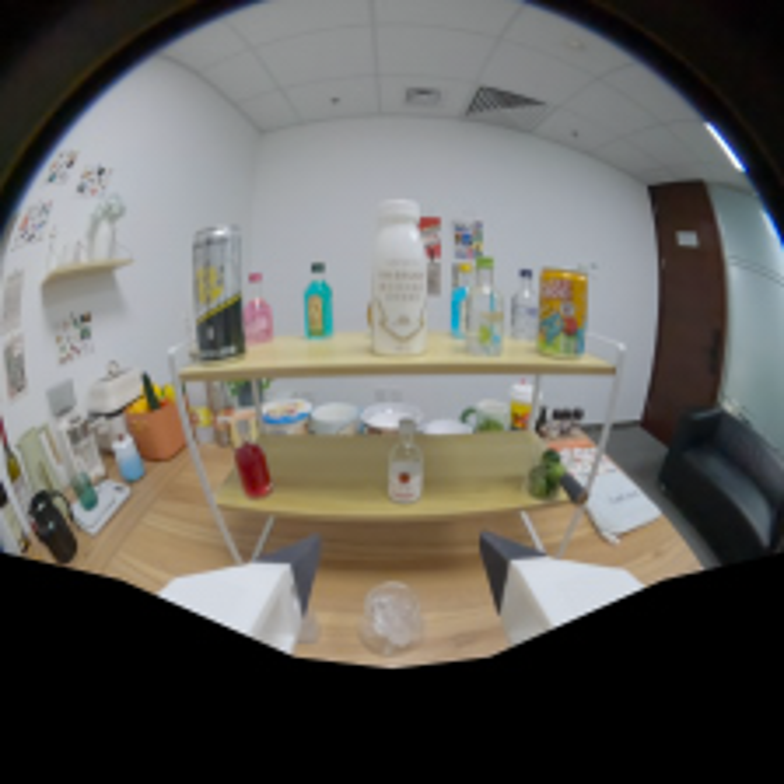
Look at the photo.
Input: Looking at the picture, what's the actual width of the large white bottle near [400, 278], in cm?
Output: about 4.7 centimetres
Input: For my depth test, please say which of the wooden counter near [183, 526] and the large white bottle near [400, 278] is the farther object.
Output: the wooden counter
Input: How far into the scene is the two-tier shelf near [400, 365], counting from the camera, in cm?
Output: about 26.5 centimetres
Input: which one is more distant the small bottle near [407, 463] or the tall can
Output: the small bottle
